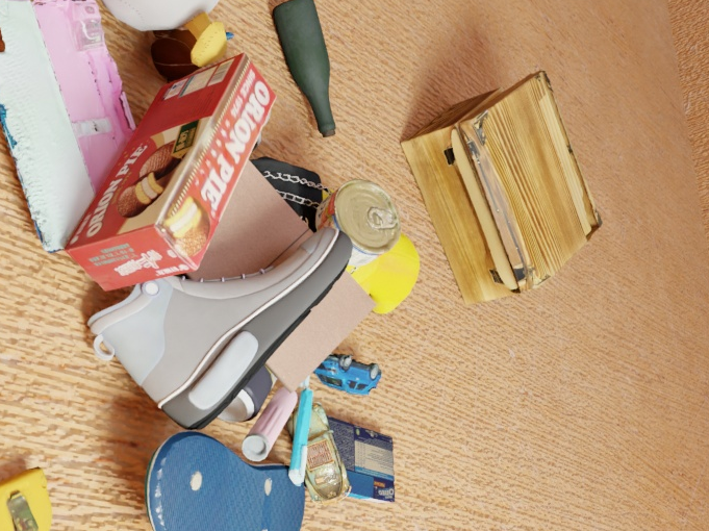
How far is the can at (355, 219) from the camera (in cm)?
102.0
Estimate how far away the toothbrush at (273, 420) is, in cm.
98.9
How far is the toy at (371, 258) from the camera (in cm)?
116.9
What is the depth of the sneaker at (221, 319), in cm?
90.0
